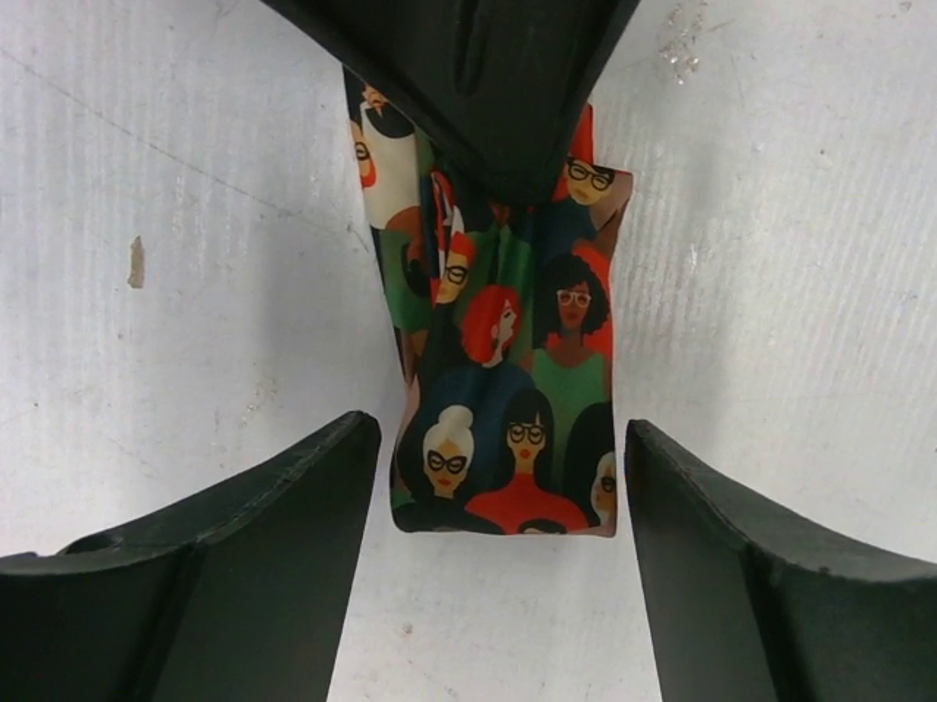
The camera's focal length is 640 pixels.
Would the gripper still be short of the cloth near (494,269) after advancing 4.3 cm in the direction it points? Return a boolean. False
